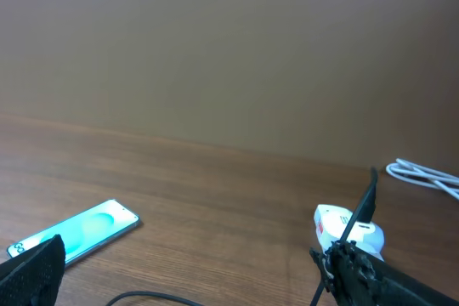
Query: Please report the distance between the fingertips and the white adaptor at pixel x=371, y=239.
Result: 299 millimeters.
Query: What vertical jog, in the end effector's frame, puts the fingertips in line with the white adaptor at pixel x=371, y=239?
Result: 147 millimeters down.
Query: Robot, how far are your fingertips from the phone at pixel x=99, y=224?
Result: 300 millimeters.
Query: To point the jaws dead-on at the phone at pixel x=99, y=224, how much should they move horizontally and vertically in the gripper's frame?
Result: 130 millimeters left, 164 millimeters down.
